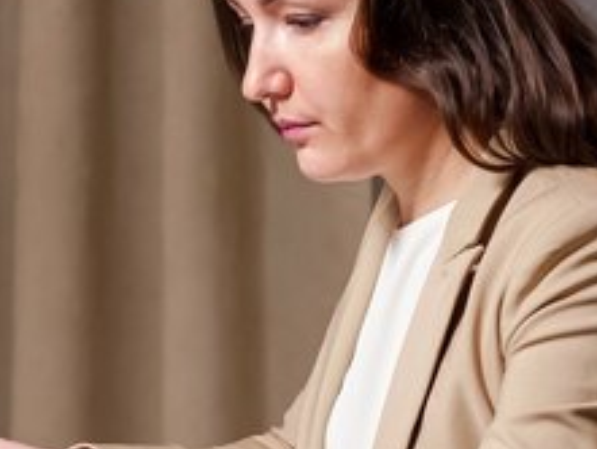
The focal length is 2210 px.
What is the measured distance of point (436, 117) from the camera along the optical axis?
166 cm

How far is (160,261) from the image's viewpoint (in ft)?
9.72

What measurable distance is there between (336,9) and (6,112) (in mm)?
1420

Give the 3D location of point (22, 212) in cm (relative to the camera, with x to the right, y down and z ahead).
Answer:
(-36, -2, 292)

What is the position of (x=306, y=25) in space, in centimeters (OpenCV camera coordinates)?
(1, -15, 163)

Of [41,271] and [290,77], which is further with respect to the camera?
[41,271]

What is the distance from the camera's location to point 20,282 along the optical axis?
2925 millimetres

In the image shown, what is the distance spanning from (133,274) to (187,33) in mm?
334

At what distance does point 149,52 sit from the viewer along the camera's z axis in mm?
2931

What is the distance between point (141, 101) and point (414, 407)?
4.79ft

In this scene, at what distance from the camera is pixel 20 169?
9.58 ft

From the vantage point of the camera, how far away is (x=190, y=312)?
9.50 feet

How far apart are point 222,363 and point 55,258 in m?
0.26

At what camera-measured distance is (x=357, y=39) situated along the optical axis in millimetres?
1599

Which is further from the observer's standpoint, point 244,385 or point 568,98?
point 244,385

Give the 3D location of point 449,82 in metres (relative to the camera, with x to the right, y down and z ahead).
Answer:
(0.11, -0.10, 1.60)

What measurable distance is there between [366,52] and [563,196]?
0.19 metres

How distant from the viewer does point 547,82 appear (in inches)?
62.3

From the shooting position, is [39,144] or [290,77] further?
[39,144]

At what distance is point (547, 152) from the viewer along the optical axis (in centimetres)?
158

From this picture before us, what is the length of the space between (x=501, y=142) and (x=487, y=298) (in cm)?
14
